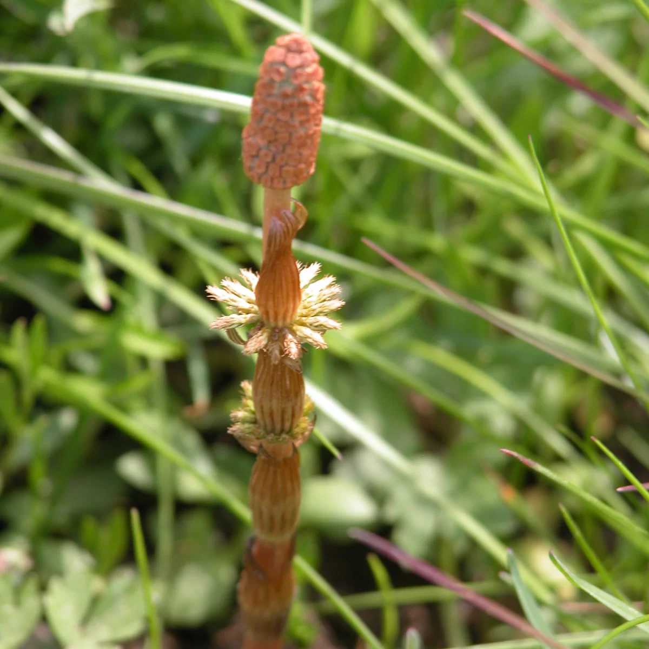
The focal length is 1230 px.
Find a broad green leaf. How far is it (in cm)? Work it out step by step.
Position in the image: (336, 505)
Edge pixels: (302, 498), (377, 512)
Size in pixels = √((377 − 302)² + (512 − 498)²) = 76 px
True size ≈ 1.5 cm
Depth = focal length × true size ÷ size in pixels = 1230 × 1.5 ÷ 76 = 24.3 cm
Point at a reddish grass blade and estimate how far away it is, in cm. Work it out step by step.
Position in the image: (495, 318)
Edge pixels: (363, 240), (635, 396)
Size in pixels = √((635 − 363)² + (396 − 240)²) = 314 px
True size ≈ 5.0 cm
Depth = focal length × true size ÷ size in pixels = 1230 × 5.0 ÷ 314 = 19.6 cm
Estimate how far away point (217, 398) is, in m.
0.26
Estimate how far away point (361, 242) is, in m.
0.26
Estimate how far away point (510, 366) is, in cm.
25.7
